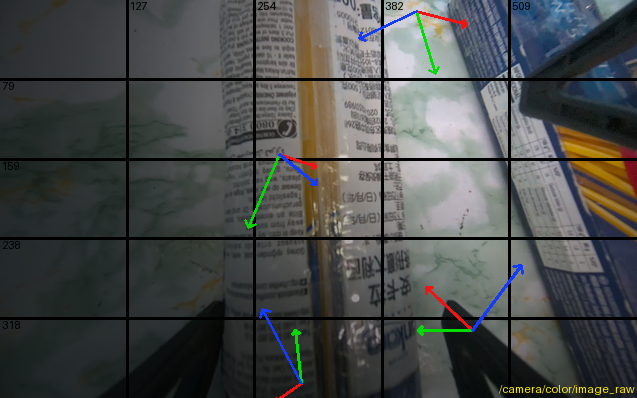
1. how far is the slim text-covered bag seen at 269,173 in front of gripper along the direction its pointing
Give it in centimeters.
1.2
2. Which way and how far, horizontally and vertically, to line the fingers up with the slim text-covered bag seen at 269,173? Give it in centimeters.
2.2 to the left / 5.5 up
